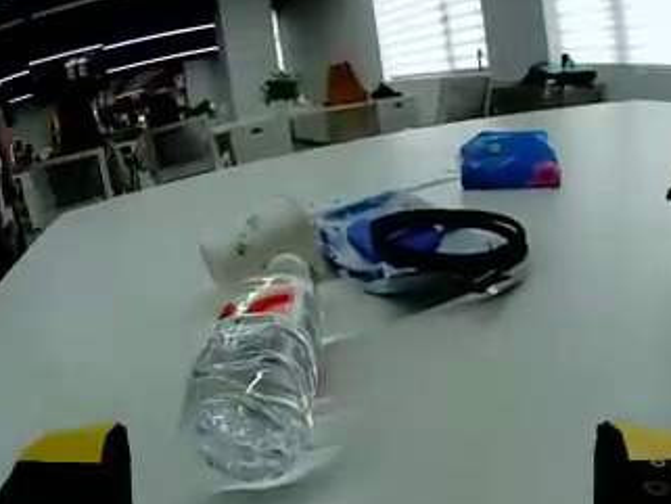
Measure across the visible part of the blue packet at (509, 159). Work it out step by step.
Actual size ≈ 13.7 cm
Edges: (458, 159), (557, 159)
Apparent size = 557 - 458 = 99 px
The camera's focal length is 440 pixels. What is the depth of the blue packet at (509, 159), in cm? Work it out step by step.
Distance = focal length · actual size / apparent size = 440 · 13.7 / 99 = 60.9 cm
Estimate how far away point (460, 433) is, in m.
0.191
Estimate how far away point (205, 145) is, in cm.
298.8
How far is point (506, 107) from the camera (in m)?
2.737
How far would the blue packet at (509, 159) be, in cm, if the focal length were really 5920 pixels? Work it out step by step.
Distance = focal length · actual size / apparent size = 5920 · 13.7 / 99 = 819.2 cm
